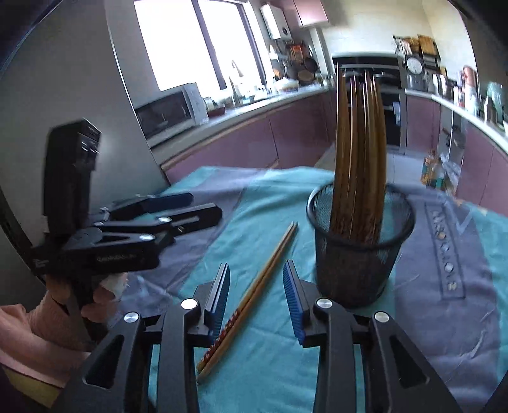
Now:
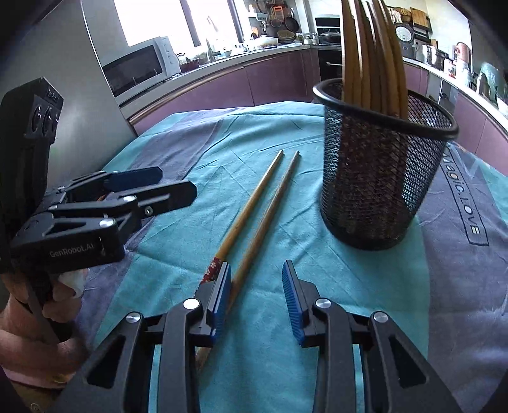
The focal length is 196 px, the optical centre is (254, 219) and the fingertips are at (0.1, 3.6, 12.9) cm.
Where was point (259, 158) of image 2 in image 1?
[275, 228]
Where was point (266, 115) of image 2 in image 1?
[283, 185]
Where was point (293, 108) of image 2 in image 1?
[306, 177]
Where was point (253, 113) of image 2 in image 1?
[273, 182]
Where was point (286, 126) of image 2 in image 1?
[298, 198]
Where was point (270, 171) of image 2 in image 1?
[282, 242]
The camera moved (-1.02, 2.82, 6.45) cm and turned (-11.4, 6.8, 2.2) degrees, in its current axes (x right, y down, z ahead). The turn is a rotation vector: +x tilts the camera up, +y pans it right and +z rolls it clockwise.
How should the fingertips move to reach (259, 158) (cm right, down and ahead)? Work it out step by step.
Match in image 1: (275, 228)
Lens distortion: too large to triangulate
Depth by eye ≈ 22.1 cm
Right of the camera ≈ 0.6 cm
Down from the camera ≈ -7.3 cm
From the fingertips = (right, down, depth) - fingertips = (0.6, -7.3, 22.1) - (0.1, 3.6, 12.9) = (0.5, -10.9, 9.2) cm
If I closed now, would that point be between the fingertips? no
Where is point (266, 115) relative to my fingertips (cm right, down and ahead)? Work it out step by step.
Match in image 1: (283, 185)
Lens distortion: too large to triangulate
Depth by eye ≈ 27.0 cm
Right of the camera ≈ 1.9 cm
Down from the camera ≈ -16.0 cm
From the fingertips = (right, down, depth) - fingertips = (1.9, -16.0, 27.0) - (0.1, 3.6, 12.9) = (1.8, -19.6, 14.1) cm
If I closed now, would that point be between the fingertips? no
